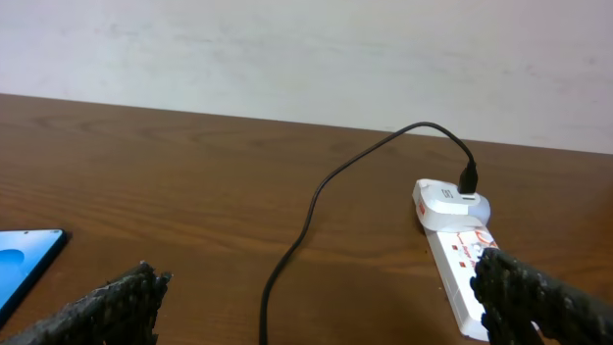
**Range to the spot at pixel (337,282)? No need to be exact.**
30 cm

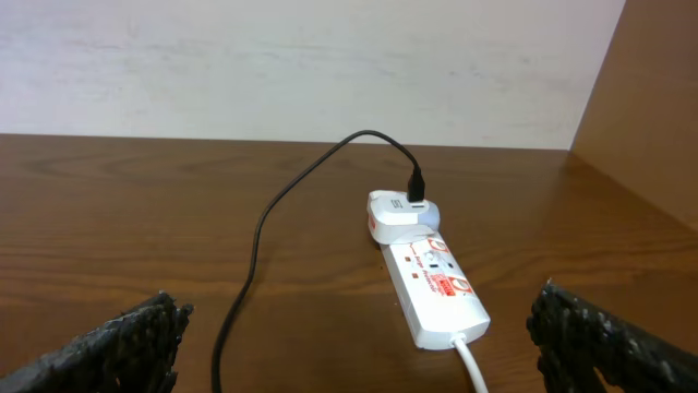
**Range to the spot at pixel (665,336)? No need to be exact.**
31 cm

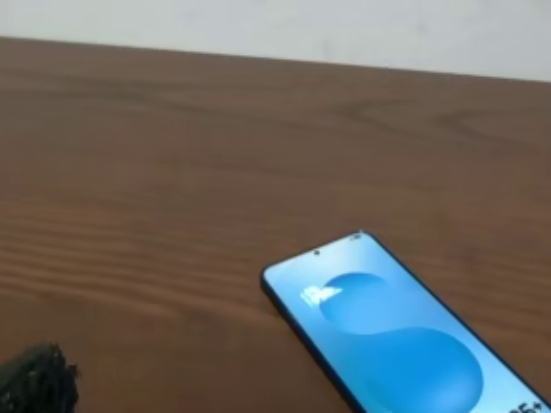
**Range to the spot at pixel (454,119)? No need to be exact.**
51 cm

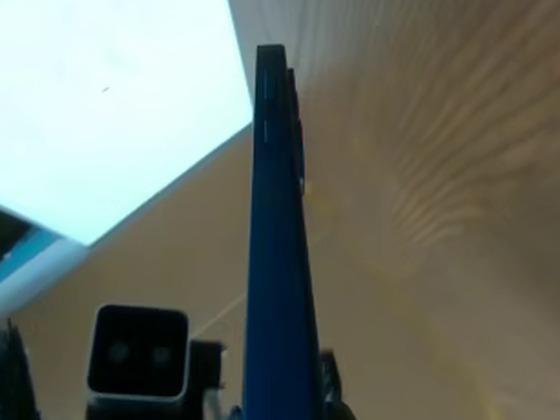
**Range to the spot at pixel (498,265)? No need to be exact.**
48 cm

